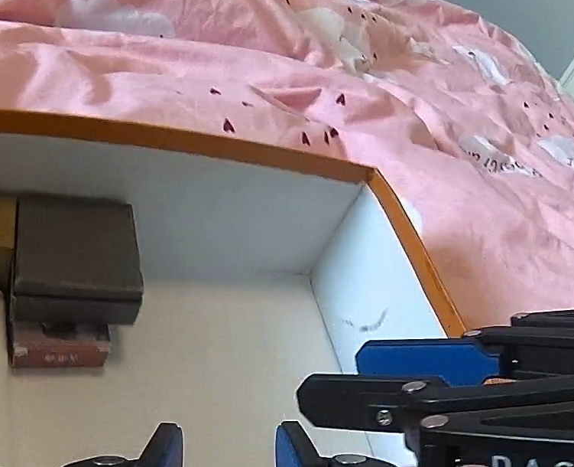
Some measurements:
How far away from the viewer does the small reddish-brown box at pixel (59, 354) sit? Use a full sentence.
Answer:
The small reddish-brown box at pixel (59, 354) has a depth from the camera of 29.9 cm.
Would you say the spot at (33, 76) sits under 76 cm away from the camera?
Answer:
yes
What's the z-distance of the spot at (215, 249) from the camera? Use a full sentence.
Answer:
Relative to the camera, the spot at (215, 249) sits at a depth of 40.7 cm.
